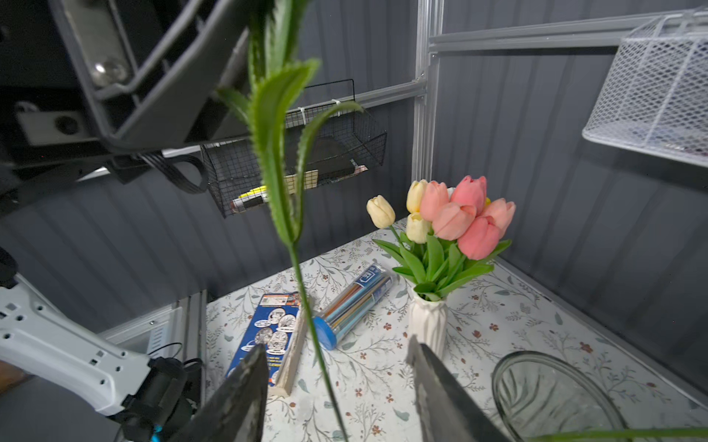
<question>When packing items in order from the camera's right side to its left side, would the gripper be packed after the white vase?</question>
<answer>Yes</answer>
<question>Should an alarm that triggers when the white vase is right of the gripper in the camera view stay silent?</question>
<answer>No</answer>
